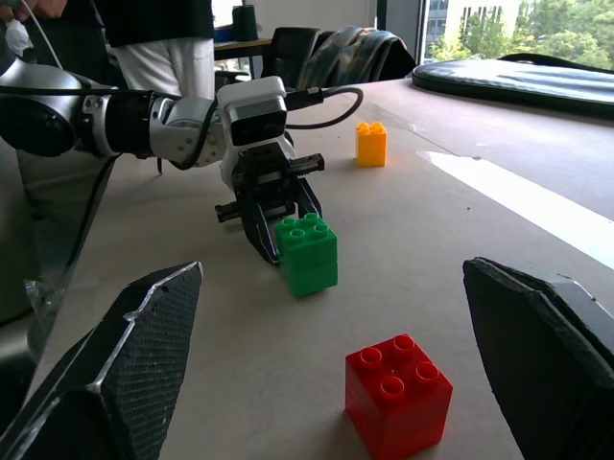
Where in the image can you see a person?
(164,39)

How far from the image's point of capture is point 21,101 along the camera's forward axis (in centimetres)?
31.4

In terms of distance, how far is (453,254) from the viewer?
0.269 metres

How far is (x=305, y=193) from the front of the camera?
11.78 inches

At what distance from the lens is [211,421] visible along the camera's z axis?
176 mm

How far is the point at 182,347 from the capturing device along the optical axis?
87 millimetres

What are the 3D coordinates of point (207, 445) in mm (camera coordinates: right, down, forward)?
(-41, 94, 166)

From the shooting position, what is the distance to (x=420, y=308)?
226mm

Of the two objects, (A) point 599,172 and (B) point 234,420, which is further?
(A) point 599,172

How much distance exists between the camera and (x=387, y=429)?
0.452 feet

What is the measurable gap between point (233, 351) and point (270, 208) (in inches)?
5.10

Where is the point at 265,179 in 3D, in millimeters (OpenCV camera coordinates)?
(-27, -39, 293)

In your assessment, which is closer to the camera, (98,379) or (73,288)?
(98,379)

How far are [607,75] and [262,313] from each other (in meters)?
0.749

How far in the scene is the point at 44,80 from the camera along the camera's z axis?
32.9 centimetres

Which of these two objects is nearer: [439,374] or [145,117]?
[439,374]

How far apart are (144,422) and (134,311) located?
0.019m

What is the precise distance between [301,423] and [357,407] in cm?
3.0
